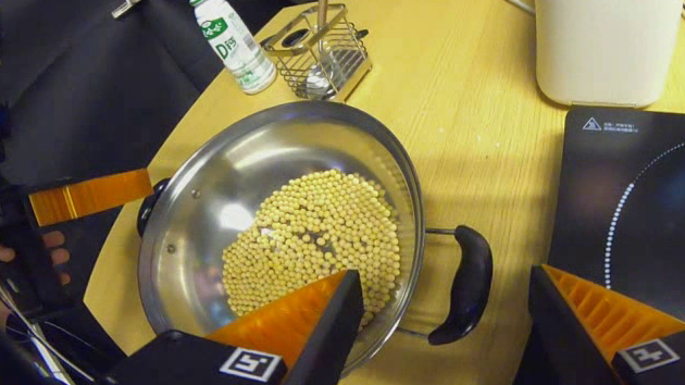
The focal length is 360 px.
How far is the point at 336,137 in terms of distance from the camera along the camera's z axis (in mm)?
331

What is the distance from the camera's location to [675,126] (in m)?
0.17

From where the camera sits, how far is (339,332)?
0.12m

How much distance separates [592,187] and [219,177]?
355 mm

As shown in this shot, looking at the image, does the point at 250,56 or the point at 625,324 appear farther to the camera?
the point at 250,56

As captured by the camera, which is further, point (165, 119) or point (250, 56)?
point (165, 119)

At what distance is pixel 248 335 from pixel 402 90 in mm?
363

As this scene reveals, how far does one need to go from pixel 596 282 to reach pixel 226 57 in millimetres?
530

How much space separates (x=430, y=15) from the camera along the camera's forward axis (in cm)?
45.9

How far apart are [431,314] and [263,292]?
6.38 inches

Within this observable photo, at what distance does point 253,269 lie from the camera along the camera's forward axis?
0.35 m

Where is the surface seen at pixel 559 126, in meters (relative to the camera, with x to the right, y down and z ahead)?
(0.203, -0.065, 0.278)

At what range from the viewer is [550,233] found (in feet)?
0.79

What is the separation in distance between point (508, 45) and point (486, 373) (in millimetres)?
408

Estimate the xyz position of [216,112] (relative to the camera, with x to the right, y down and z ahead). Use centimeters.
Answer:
(-22.8, -14.4, 57.7)

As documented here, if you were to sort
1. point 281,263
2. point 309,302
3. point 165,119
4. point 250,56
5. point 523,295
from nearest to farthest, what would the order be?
point 309,302, point 523,295, point 281,263, point 250,56, point 165,119

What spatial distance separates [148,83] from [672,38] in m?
1.21

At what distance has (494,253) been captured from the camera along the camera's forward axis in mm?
258

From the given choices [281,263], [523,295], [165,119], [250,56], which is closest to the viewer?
[523,295]

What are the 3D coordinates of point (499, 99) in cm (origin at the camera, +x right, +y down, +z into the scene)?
(16.3, -10.9, 32.6)

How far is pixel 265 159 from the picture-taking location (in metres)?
0.37

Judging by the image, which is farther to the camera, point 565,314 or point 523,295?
point 523,295

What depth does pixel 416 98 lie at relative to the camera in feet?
1.25
